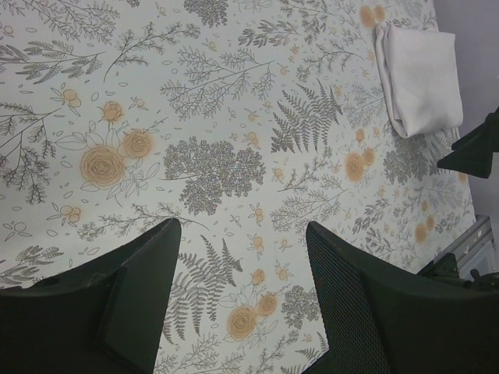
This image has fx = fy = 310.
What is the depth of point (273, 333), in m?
0.390
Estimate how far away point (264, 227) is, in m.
0.390
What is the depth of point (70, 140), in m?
0.280
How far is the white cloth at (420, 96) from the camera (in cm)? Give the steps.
Actual size ≈ 19.3 cm
Endpoints: (414, 30), (424, 133)
Size in the image = √((424 - 414)² + (133 - 30)²) = 103 px
Depth = focal length · actual size / size in the image = 310 · 19.3 / 103 = 58.1 cm
